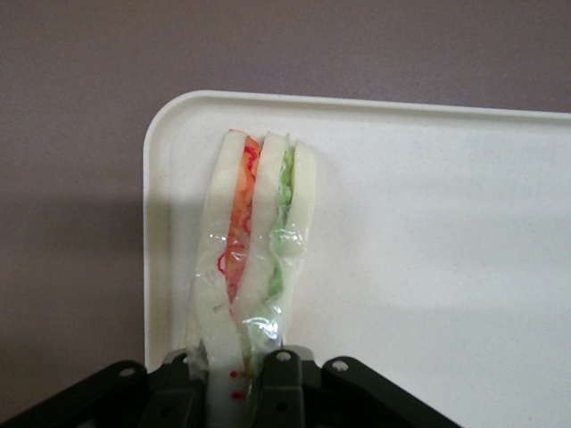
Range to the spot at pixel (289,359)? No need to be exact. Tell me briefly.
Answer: The spot at pixel (289,359) appears at a camera distance of 0.12 m.
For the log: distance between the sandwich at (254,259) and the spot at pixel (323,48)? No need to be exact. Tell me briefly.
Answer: From the sandwich at (254,259) to the spot at pixel (323,48) it is 0.13 m.
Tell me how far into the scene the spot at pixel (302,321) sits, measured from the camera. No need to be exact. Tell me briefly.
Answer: The spot at pixel (302,321) has a depth from the camera of 0.21 m.
